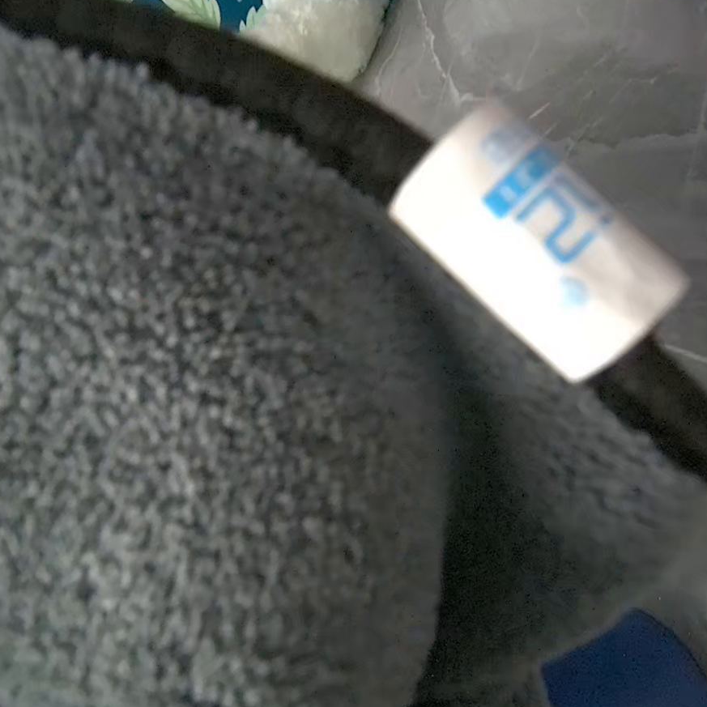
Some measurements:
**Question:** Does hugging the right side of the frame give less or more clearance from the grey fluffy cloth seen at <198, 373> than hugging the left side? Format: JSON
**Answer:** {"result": "more"}

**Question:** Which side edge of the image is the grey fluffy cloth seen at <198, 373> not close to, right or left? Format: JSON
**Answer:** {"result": "right"}

